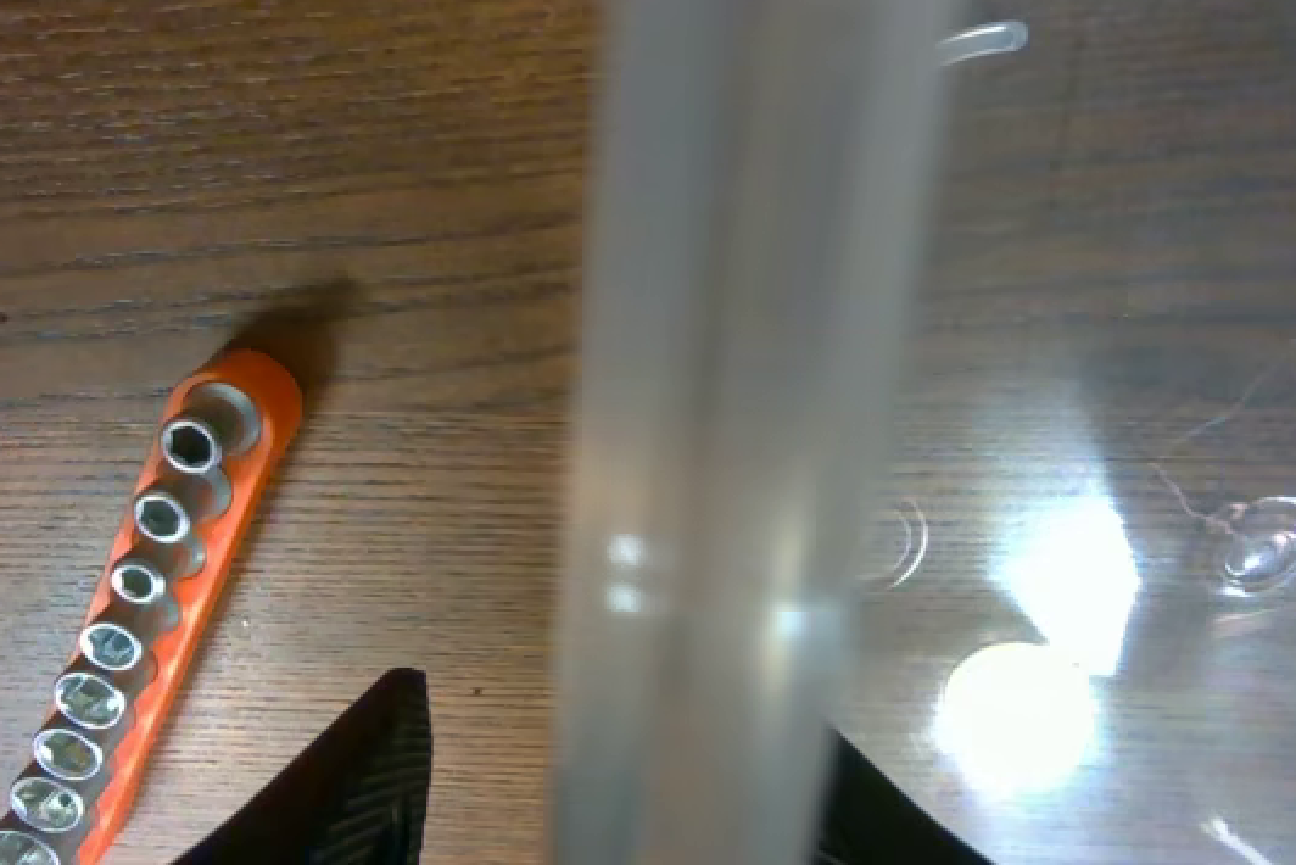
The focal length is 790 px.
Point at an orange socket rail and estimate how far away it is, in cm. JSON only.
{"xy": [113, 695], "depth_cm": 12.7}
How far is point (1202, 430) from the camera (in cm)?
11.7
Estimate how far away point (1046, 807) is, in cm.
14.6
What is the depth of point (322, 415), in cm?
12.5
